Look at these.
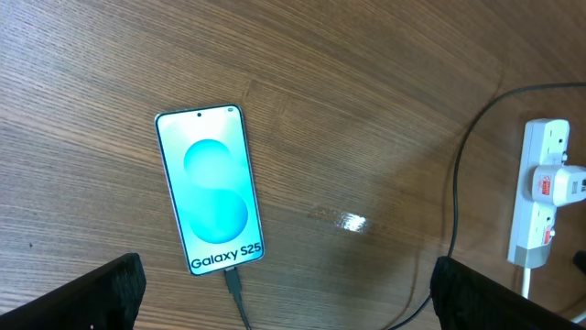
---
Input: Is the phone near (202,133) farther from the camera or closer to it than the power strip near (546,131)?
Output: closer
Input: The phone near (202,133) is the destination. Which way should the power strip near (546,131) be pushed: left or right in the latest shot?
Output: left
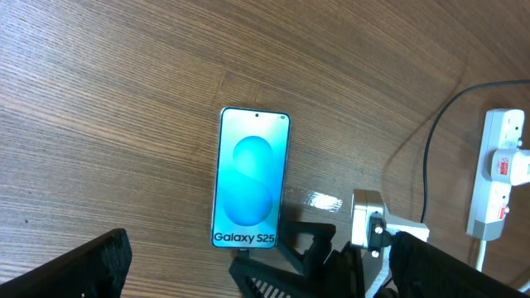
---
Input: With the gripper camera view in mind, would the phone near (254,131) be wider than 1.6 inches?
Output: Yes
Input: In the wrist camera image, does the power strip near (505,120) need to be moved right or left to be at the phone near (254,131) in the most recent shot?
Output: left
